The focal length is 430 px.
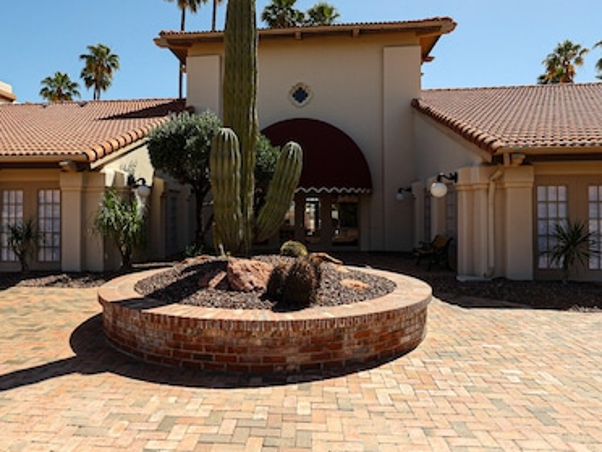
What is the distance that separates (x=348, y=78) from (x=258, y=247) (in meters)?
10.1

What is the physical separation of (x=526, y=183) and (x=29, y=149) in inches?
634

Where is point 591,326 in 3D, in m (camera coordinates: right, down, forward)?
(6.20, 2.13, 9.99)

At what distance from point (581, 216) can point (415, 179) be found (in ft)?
28.7

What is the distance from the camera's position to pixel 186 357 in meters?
6.71

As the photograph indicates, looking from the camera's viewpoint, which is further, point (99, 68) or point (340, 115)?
point (99, 68)

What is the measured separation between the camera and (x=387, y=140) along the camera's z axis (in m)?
22.6

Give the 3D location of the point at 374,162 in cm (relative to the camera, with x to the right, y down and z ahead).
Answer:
(371, -334, 2273)

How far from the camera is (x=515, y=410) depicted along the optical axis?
19.2 feet

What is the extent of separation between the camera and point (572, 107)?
18633 millimetres

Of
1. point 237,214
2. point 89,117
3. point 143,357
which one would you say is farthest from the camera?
point 89,117

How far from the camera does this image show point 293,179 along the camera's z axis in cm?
1043

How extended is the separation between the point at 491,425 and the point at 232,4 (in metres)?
10.1

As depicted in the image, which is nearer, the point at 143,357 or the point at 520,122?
the point at 143,357

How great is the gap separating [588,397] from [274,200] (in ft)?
22.4

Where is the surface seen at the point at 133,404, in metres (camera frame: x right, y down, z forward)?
(-2.19, 2.29, 5.51)

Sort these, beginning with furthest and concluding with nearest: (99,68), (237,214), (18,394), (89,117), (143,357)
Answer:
(99,68) > (89,117) > (237,214) > (143,357) > (18,394)

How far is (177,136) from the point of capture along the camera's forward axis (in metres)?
15.2

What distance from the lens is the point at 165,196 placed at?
1900 centimetres

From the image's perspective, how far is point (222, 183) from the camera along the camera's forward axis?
30.6 ft

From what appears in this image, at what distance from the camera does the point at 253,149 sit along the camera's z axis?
33.9 feet

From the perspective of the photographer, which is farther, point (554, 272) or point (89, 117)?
point (89, 117)

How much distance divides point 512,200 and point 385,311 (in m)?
8.77
